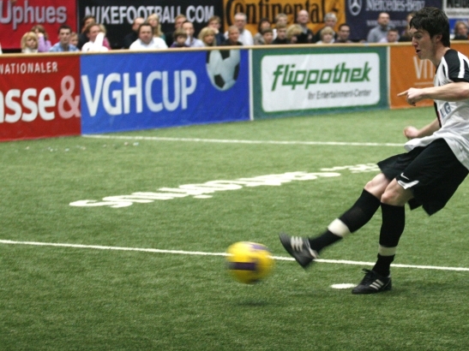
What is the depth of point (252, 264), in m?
6.37
